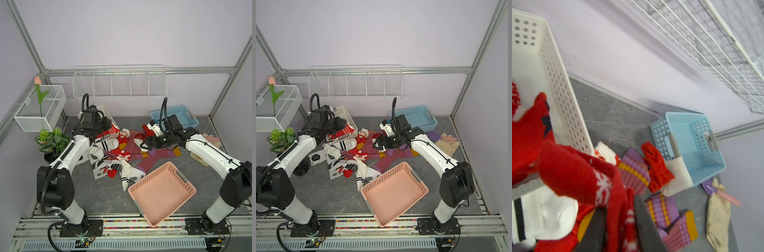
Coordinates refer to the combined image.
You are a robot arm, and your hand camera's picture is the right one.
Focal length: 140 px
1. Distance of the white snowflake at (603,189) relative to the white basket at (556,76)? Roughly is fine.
~28 centimetres
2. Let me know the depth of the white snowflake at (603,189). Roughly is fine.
~8 centimetres
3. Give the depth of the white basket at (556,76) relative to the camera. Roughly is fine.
~28 centimetres
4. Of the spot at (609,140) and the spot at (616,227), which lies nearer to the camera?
the spot at (616,227)
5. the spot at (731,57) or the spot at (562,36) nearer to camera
the spot at (731,57)
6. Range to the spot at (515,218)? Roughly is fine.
~19 centimetres
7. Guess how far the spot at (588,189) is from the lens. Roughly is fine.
~7 centimetres
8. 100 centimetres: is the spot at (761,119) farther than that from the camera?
no
